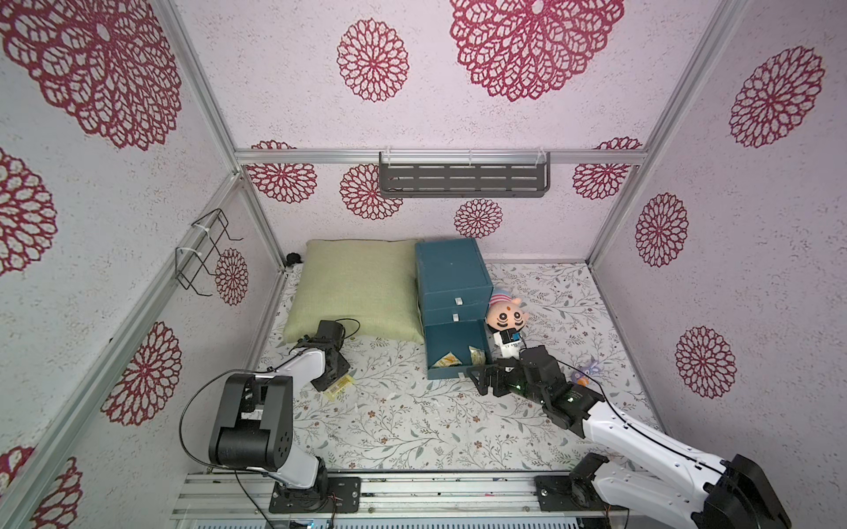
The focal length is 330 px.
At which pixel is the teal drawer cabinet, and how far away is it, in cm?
(454, 279), 89.4 cm
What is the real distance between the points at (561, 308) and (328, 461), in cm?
84.5
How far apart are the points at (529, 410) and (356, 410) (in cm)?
46.8
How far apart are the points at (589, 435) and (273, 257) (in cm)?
114.2
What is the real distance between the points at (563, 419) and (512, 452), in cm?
29.0
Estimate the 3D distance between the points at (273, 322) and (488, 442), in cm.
76.2
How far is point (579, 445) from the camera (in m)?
0.827
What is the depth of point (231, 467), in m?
0.466
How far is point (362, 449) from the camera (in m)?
0.824
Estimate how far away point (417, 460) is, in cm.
80.8
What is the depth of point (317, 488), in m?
0.663
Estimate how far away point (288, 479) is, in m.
0.566
